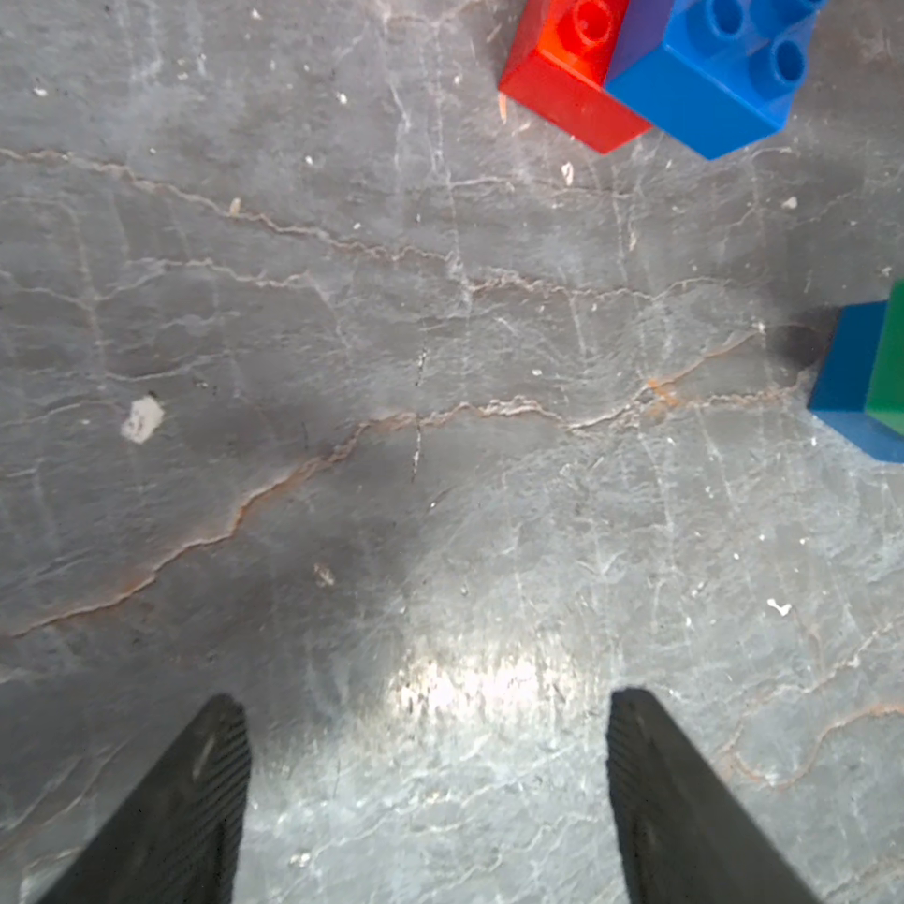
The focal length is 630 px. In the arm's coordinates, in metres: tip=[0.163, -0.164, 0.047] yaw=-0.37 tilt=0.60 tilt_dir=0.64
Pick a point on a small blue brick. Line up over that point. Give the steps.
Small blue brick: pixel (718, 28)
Spot straight below the gripper: (358, 640)
Gap right in the image ≈ 0.054 m
Gap up in the image ≈ 0.109 m
Image right, in the arm's axes = (cos(yaw), sin(yaw)) = (cos(-0.37), sin(-0.37)) = (0.932, -0.362)
Image up, in the arm's axes = (-sin(yaw), cos(yaw)) = (0.362, 0.932)
Move = gap right × image right + gap up × image up = 0.054 × (0.932, -0.362) + 0.109 × (0.362, 0.932) = (0.090, 0.082) m
Goal = tip + move = (0.163, -0.164) + (0.090, 0.082) = (0.253, -0.082) m
Length of the move = √(0.090² + 0.082²) = 0.122 m
Lined up before the move (within 0.02 m)? 0.122 ≥ 0.02, so no
